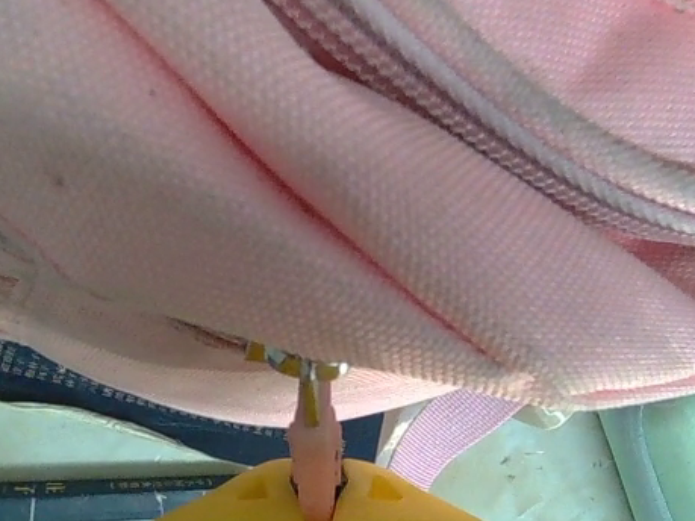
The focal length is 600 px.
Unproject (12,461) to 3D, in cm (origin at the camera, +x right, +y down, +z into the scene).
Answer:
(-9.7, 5.8, 16.5)

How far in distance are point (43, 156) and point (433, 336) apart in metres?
0.044

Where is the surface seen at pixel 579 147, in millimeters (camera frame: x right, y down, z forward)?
(25, -12, 65)

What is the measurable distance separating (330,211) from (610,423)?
0.234m

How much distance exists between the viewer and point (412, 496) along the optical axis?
7.9 centimetres

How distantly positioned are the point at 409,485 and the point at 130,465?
0.126 m

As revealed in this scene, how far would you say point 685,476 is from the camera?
0.784 feet

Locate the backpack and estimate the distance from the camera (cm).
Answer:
(339,185), 5.9 cm

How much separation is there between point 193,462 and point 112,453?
0.083 ft

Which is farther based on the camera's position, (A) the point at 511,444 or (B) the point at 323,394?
(A) the point at 511,444

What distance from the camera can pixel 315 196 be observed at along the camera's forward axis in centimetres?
6.1

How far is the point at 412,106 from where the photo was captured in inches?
2.48

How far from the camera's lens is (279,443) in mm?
188

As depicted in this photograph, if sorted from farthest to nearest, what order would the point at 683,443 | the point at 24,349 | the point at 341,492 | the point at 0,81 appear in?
the point at 683,443 → the point at 24,349 → the point at 341,492 → the point at 0,81

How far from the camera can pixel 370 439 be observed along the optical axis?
7.79 inches

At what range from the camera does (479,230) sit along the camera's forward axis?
0.204 ft

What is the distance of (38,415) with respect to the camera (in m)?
0.166

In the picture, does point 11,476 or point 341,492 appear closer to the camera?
point 341,492
